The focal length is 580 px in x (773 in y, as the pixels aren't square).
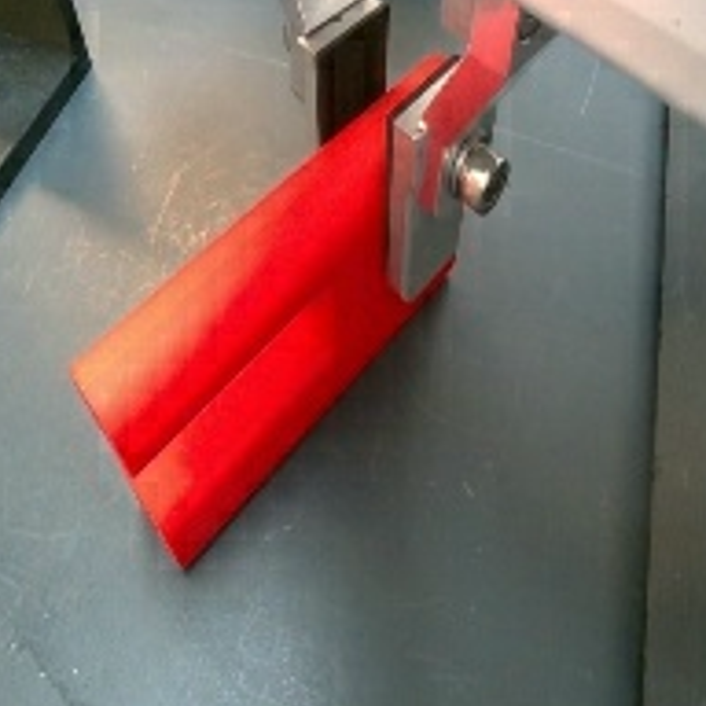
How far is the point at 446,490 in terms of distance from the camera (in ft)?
0.488

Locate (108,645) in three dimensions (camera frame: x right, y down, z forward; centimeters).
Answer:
(-5.6, 5.0, 13.1)

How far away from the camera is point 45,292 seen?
17.1cm

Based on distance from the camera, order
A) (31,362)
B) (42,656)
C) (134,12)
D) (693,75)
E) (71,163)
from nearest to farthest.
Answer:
(693,75)
(42,656)
(31,362)
(71,163)
(134,12)

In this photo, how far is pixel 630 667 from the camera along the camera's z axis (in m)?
0.132

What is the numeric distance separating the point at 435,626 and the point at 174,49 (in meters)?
0.183

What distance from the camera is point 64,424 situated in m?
0.154

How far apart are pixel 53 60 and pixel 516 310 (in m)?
0.175

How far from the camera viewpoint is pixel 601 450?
154 mm

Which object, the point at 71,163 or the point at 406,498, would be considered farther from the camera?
the point at 71,163

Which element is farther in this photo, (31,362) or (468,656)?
(31,362)

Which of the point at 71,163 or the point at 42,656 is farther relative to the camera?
the point at 71,163

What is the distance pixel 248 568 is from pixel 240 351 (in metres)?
0.040

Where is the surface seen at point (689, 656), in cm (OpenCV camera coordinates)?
(7.0, 4.7, 11.9)

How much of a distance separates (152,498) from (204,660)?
0.030m

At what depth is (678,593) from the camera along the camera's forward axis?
0.126 m

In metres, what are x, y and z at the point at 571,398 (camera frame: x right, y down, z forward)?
(0.061, 0.010, 0.160)

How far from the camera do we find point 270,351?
14.3 cm

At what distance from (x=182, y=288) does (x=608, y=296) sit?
4.97 inches

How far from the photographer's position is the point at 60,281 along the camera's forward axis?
0.173 m

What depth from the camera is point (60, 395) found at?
157 mm

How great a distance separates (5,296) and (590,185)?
0.189m

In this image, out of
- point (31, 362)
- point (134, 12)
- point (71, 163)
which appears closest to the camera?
point (31, 362)
